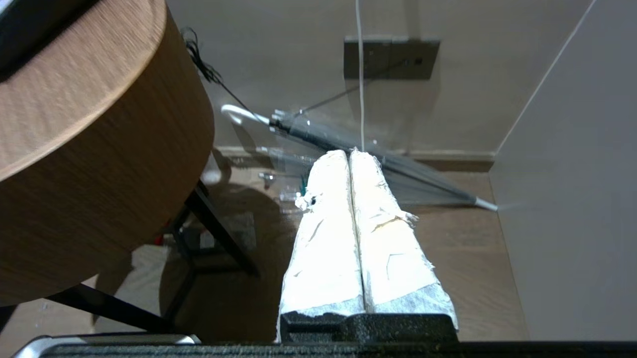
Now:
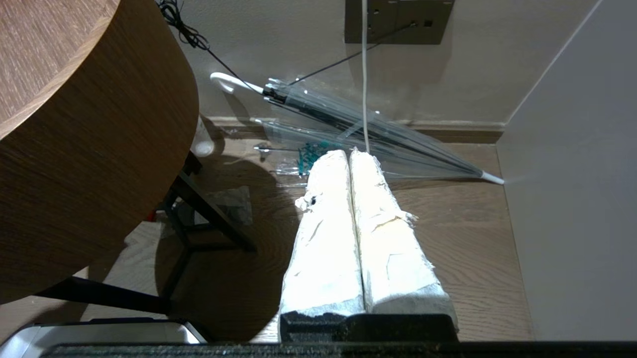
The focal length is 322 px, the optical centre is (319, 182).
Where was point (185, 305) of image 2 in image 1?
[188, 328]
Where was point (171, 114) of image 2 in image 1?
[192, 133]
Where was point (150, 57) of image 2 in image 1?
[179, 84]
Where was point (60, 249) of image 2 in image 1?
[91, 247]
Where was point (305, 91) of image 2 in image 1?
[308, 122]
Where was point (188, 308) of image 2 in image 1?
[191, 331]
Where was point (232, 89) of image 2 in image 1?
[240, 121]
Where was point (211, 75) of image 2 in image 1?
[222, 108]
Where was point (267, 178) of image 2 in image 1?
[271, 204]
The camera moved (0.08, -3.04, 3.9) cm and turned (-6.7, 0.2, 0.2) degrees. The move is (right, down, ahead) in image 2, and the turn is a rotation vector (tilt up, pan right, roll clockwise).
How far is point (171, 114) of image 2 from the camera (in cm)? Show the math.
Same point in image 1: (192, 133)
Lens distortion: small
Without the rotation = (192, 133) rotated by (6.7, -0.2, -0.2) degrees = (187, 94)
Shift in y = 94 - 114 = -20 px
Pixels from centre = 94 - 182 = -88 px
Depth = (focal length * move down - pixels from centre * move ahead) / shift = (322 * (-3.04) - (-88) * 3.9) / (-20) = (-978.88 - (-343.2)) / (-20) = -635.68 / (-20) = 31.8 cm
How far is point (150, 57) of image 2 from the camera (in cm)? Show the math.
Same point in image 1: (179, 84)
Lens distortion: small
Without the rotation = (179, 84) rotated by (6.7, -0.2, -0.2) degrees = (171, 41)
Shift in x = 171 - 150 = 21 px
Pixels from centre = 171 - 319 = -148 px
Depth = (focal length * move right - pixels from centre * move ahead) / shift = (322 * 0.08 - (-148) * 3.9) / 21 = (25.76 - (-577.2)) / 21 = 602.96 / 21 = 28.7 cm
